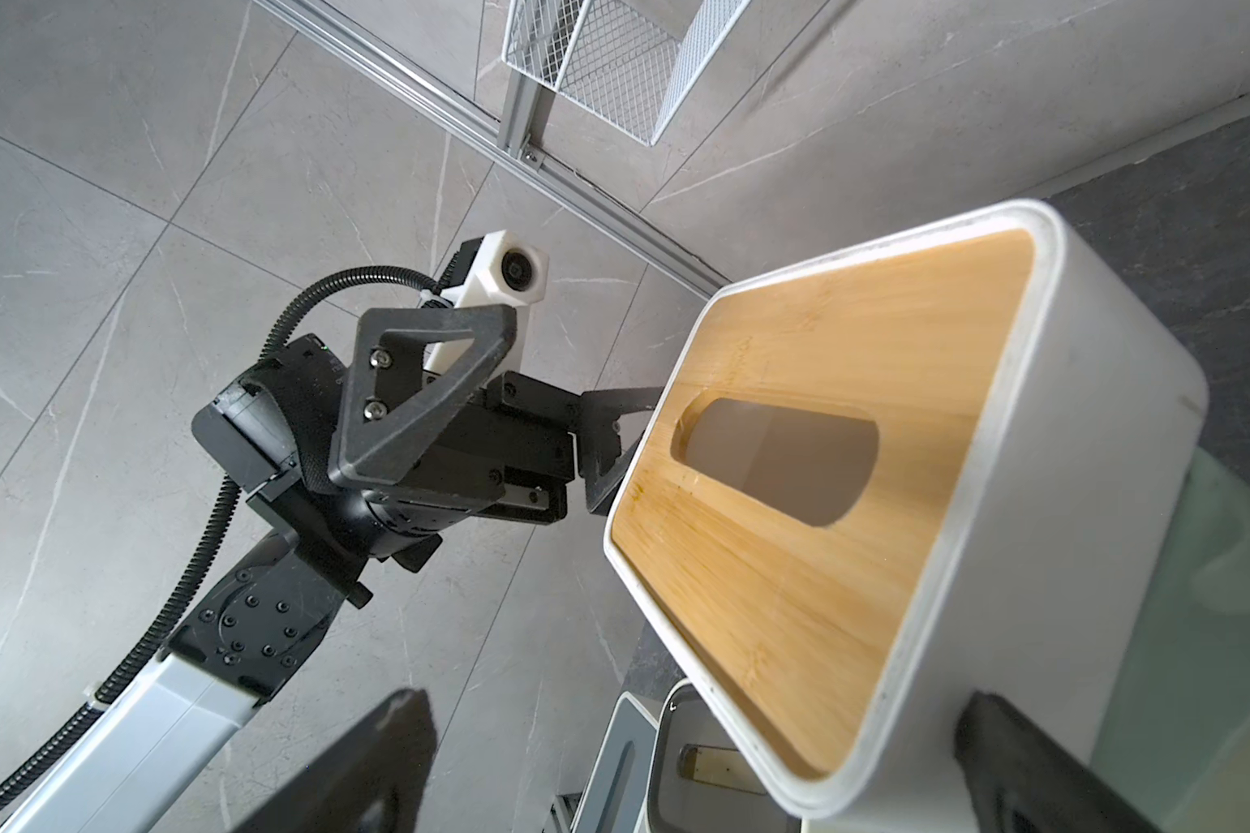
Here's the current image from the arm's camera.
Ignore everything else; how wide is the bamboo-lidded box? [cm]
11.6 centimeters

How far from the camera would you say the bamboo-lidded box is? [cm]
10.7 centimeters

Work out how long the bamboo-lidded box is. [cm]
17.1 centimeters

